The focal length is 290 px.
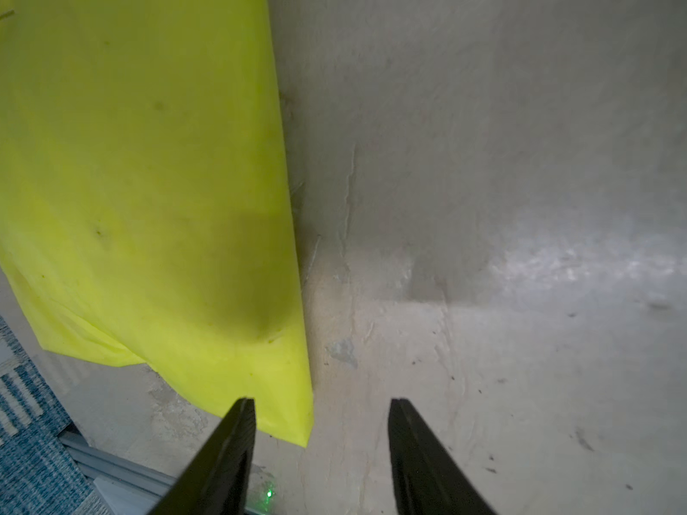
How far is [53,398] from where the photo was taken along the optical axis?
1.218 ft

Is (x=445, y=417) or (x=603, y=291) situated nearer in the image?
(x=603, y=291)

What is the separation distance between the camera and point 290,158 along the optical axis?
0.371 feet

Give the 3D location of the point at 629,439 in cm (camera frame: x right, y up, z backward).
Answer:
(11.1, -6.7, -12.0)

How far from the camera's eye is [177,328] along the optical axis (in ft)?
0.394

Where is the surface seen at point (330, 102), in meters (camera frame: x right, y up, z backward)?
(-0.005, 0.051, -0.100)

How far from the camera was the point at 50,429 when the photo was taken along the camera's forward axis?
1.210 ft

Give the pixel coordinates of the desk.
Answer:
(505, 223)

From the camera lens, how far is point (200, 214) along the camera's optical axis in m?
0.096

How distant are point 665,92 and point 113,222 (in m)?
0.175

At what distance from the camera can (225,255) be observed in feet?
0.329

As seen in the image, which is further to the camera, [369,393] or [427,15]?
[369,393]

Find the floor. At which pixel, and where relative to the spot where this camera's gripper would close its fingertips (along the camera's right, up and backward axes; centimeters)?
(573,268), offset (8.0, 4.5, -0.3)

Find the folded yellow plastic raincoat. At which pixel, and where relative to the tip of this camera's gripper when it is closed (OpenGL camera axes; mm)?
(126, 177), offset (-72, 75, -1)

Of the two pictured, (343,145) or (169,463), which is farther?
(169,463)

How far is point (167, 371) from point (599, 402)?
0.188 metres

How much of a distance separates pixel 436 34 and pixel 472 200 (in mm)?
48

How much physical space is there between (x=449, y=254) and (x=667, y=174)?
6.0 centimetres

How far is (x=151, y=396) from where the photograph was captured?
24.0cm

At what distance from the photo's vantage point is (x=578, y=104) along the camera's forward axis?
0.267 feet
